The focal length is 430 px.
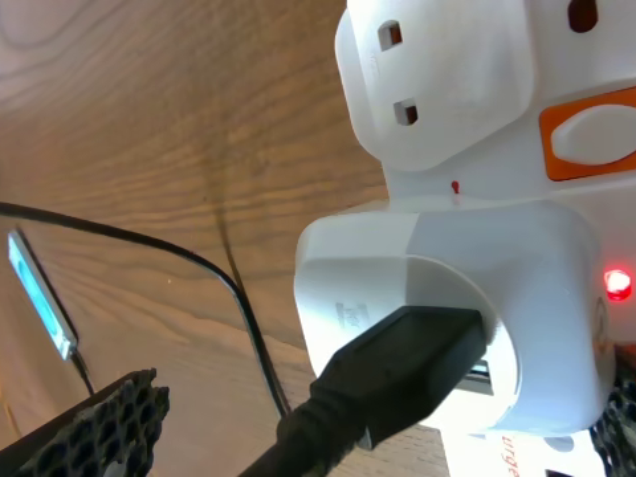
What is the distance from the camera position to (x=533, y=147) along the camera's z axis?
0.285ft

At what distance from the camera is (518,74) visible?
0.082 m

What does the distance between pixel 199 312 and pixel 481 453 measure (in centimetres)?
19.1

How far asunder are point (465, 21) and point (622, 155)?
0.136ft

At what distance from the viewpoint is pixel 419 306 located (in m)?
0.078

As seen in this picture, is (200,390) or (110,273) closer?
(200,390)

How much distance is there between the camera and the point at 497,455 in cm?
11.6

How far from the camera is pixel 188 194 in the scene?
0.782 feet

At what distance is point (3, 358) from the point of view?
838mm

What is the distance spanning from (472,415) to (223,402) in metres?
0.235

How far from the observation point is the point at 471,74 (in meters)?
0.089

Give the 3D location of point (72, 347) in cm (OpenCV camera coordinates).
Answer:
(-25.9, 11.6, 47.8)

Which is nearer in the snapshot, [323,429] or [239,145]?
[323,429]

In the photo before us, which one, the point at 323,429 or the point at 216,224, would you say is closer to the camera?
the point at 323,429

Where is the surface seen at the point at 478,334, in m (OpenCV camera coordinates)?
(0.027, 0.016, 0.069)

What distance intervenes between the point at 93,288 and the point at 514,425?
0.388 m

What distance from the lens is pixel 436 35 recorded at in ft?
0.301

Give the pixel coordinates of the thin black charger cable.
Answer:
(391, 365)

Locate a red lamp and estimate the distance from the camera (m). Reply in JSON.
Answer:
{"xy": [618, 281], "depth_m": 0.085}

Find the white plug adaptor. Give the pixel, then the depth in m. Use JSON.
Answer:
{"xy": [451, 270], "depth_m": 0.073}
